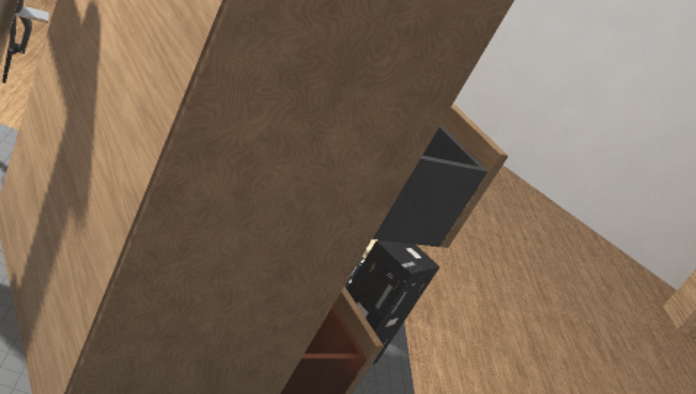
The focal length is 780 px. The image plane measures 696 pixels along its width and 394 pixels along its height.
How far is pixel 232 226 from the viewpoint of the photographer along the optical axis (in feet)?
2.353

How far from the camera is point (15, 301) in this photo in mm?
936

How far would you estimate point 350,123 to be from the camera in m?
0.706

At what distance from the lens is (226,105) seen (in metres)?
0.632

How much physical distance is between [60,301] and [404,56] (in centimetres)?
43.8

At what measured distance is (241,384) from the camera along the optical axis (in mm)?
872

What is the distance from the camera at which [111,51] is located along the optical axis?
0.758 metres

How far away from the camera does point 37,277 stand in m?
0.874

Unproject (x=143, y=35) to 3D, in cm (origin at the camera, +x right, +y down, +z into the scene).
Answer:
(-18.5, -14.7, 69.6)

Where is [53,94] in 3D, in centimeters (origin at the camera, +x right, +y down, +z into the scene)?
(-35.0, -12.3, 90.2)

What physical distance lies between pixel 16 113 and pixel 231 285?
2.121 m

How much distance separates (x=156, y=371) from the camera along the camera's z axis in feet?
2.602

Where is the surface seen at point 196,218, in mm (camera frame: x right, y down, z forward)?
(-136, 19, 690)

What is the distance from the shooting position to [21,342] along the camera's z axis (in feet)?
2.943

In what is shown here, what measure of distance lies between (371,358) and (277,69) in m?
0.479

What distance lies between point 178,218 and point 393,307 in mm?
486
